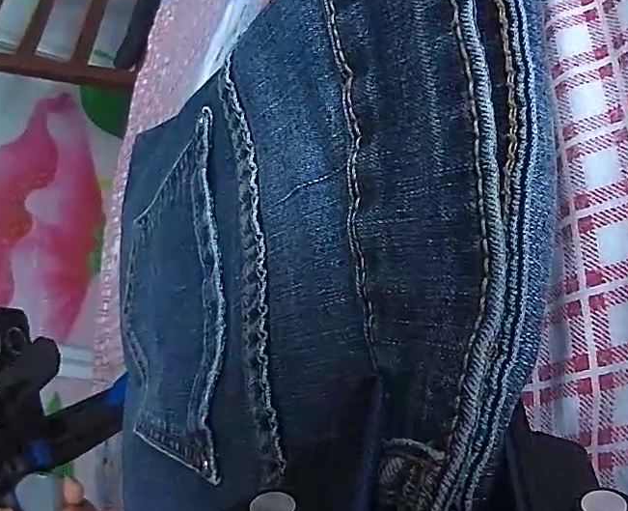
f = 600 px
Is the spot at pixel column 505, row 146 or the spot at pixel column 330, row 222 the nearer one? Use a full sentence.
From the camera's viewpoint, the closer of the spot at pixel column 505, row 146 and the spot at pixel column 330, row 222 is the spot at pixel column 505, row 146.

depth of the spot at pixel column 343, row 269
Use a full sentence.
The distance between the camera and the spot at pixel column 343, row 269 comes out to 5.0 inches.

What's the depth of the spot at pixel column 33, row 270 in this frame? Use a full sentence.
The z-distance from the camera to the spot at pixel column 33, row 270 is 55.2 inches.

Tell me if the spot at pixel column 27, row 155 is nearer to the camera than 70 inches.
Yes.

